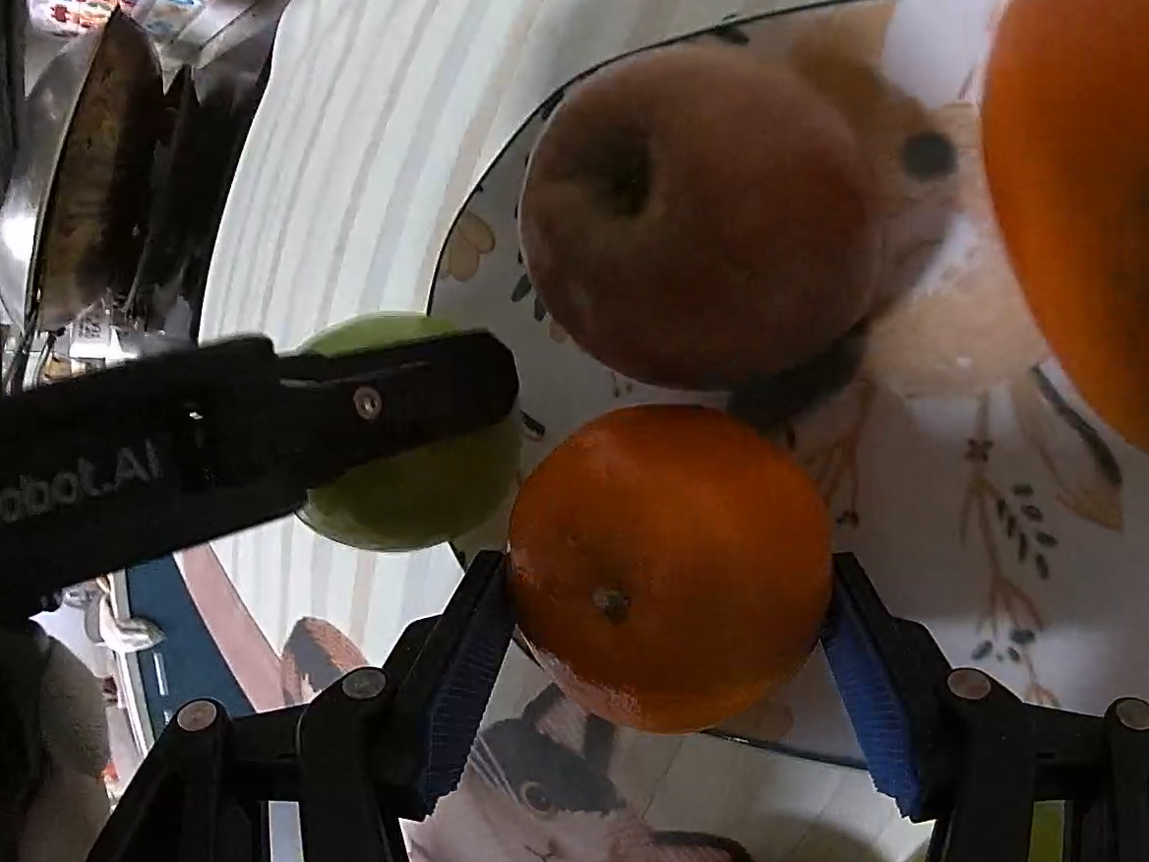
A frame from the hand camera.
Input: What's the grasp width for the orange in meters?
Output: 0.055 m
